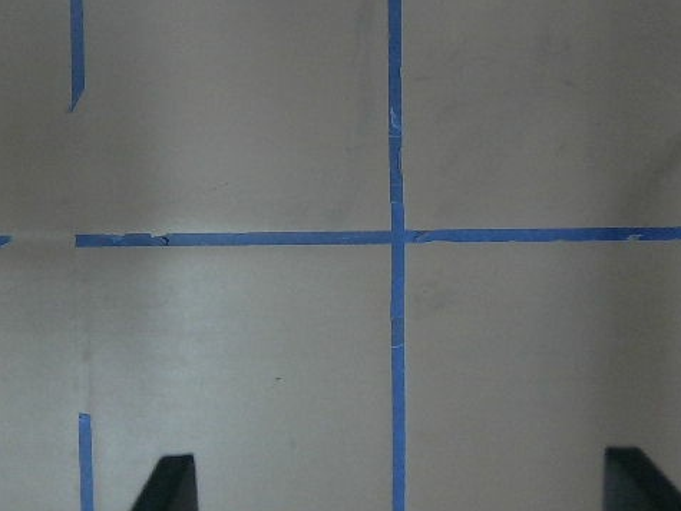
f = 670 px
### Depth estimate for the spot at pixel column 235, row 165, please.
510 mm.

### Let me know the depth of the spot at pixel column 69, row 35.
506 mm.

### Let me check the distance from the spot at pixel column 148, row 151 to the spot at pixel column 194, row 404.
200 mm.

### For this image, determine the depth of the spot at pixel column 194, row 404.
527 mm.

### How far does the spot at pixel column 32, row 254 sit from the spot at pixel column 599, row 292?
438 mm.

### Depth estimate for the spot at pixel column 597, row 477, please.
518 mm.

